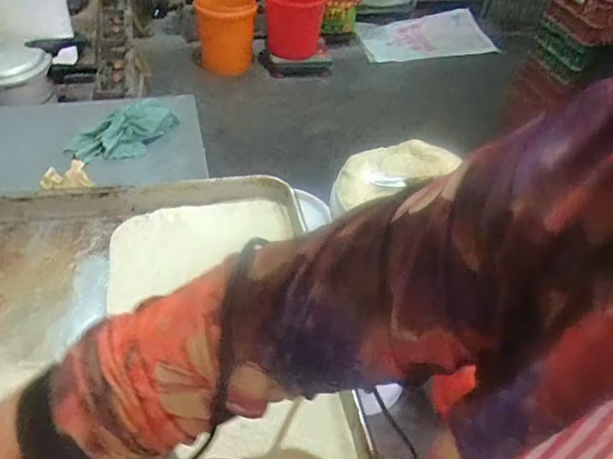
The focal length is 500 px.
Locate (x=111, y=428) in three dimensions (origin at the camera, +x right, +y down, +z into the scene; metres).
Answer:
(-0.105, 0.107, 0.268)

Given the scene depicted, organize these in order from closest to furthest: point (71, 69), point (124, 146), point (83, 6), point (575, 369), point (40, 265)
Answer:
point (575, 369), point (40, 265), point (124, 146), point (71, 69), point (83, 6)

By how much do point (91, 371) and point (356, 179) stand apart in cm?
74.5

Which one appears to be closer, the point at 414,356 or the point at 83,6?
the point at 414,356

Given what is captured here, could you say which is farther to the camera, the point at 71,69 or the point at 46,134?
the point at 71,69

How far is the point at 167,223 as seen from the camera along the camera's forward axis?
559 mm

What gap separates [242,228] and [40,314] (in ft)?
0.715

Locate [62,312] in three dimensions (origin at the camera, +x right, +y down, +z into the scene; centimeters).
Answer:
(-22.9, 7.8, 47.1)

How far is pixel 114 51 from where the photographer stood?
6.945 feet

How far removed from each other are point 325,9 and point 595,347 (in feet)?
9.349

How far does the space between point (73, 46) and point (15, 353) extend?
1.526 m

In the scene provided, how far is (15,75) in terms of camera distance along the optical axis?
1444mm

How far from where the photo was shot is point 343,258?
0.257m

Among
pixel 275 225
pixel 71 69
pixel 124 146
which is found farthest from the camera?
pixel 71 69

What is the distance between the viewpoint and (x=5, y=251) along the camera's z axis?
0.518 meters

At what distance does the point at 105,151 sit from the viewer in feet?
2.739

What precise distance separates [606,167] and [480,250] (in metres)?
0.059

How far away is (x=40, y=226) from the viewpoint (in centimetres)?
54.2

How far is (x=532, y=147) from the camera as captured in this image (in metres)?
0.212

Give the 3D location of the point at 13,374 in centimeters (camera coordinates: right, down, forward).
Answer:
(-24.7, 12.2, 42.2)

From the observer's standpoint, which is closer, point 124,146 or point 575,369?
point 575,369

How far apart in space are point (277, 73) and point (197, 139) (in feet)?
6.109

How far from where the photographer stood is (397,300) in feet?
0.780
